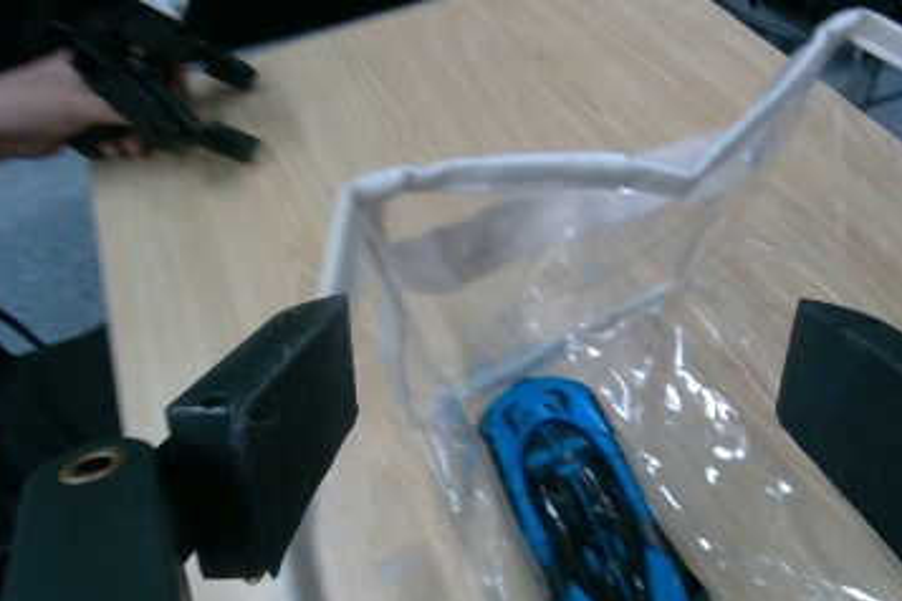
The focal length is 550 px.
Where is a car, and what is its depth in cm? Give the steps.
Pixel: (597, 518)
Edges: (525, 536), (632, 478)
Size in pixels = √((632 − 525)² + (536 − 478)²) = 122 px
Physical size ≈ 6.1 cm
Distance = focal length × physical size ÷ size in pixels = 550 × 6.1 ÷ 122 = 27.5 cm
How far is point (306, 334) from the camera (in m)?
0.081
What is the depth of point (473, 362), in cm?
34.5
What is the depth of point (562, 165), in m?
0.148
